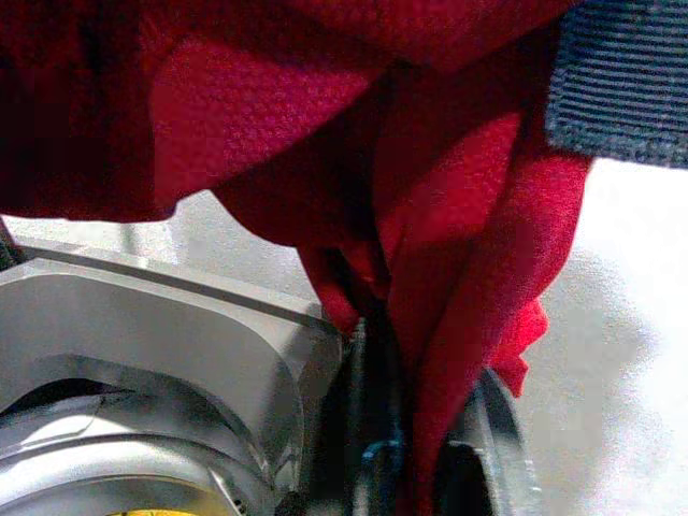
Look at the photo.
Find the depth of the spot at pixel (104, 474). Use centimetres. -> 33.4
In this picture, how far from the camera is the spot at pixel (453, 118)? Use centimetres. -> 6.5
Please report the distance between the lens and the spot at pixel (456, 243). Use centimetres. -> 6.6
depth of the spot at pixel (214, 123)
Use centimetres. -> 6.7
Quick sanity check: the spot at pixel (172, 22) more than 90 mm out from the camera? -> No.
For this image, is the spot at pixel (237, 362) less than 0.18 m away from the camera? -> No.
